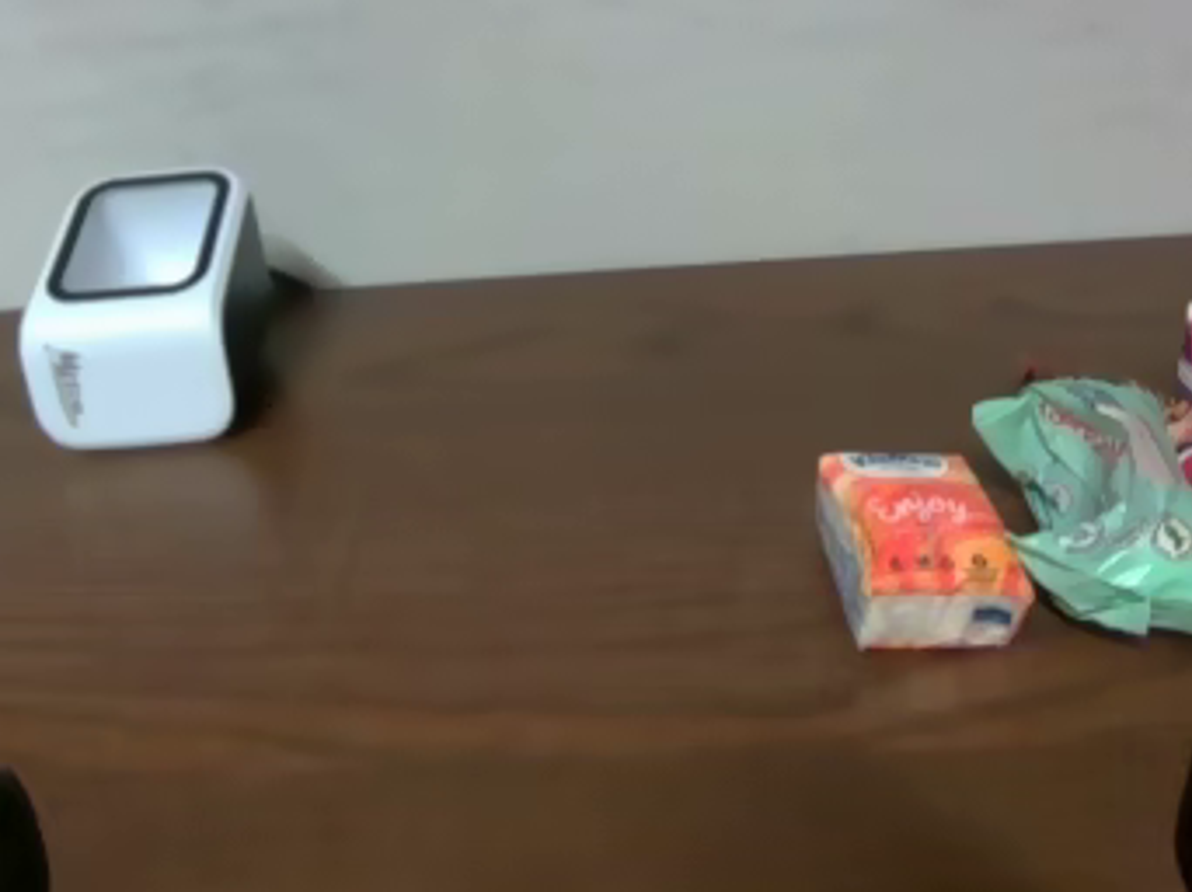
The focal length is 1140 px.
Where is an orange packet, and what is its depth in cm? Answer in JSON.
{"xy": [935, 594], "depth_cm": 33.6}
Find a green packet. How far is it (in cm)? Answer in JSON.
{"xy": [1131, 566], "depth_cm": 33.2}
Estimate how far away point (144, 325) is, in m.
0.464
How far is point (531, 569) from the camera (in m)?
0.402
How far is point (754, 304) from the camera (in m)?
0.568
